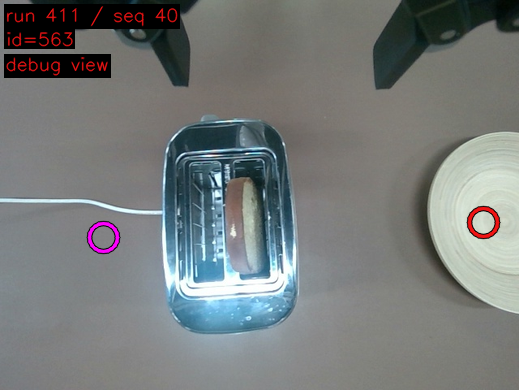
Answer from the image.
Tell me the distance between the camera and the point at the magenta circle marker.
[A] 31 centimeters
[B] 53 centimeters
[B]
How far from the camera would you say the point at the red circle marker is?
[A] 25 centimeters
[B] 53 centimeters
[B]
